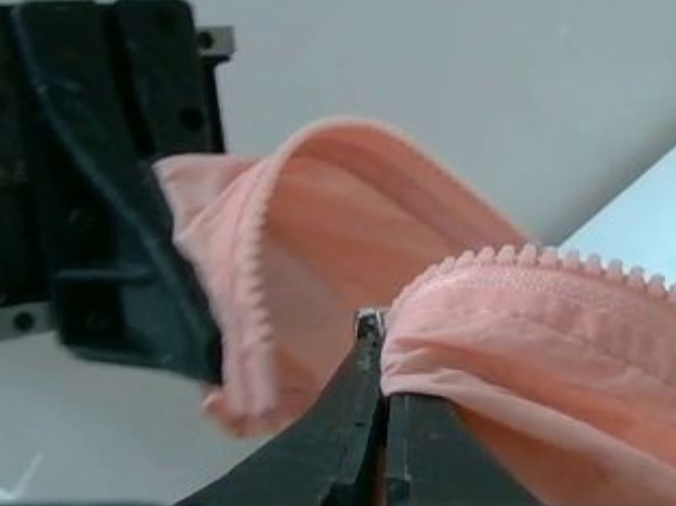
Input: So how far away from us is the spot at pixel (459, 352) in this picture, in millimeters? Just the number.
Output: 126
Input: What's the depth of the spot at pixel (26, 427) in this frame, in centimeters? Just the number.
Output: 80.7
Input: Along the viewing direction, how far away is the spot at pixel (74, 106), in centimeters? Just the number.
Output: 23.7
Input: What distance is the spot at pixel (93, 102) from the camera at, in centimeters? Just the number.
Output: 24.0
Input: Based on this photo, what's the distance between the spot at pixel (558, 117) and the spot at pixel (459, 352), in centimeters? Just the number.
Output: 77.4
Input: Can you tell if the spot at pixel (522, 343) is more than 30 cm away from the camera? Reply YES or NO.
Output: NO
